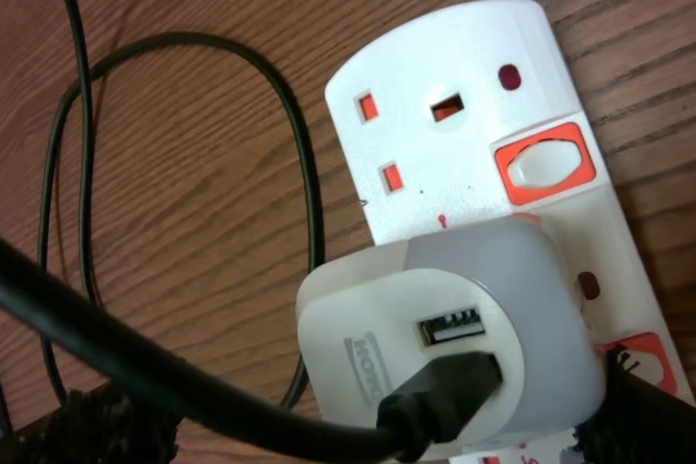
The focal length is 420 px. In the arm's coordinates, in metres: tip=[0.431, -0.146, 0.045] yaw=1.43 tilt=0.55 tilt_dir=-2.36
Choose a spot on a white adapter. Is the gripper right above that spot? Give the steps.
White adapter: pixel (459, 290)
Spot straight below the gripper: (387, 383)
Error right in the image ≈ 0.018 m
Error up in the image ≈ 0.026 m
Image right, in the arm's axes = (cos(yaw), sin(yaw)) = (cos(1.43), sin(1.43)) = (0.140, 0.990)
Image up, in the arm's axes = (-sin(yaw), cos(yaw)) = (-0.990, 0.140)
Move = error right × image right + error up × image up = 0.018 × (0.140, 0.990) + 0.026 × (-0.990, 0.140) = (-0.023, 0.021) m
New position = tip + move = (0.431, -0.146) + (-0.023, 0.021) = (0.408, -0.125) m
Distance to move = √((-0.023)² + 0.021²) = 0.031 m
Lined up (within 0.02 m)? 0.031 ≥ 0.02, so no
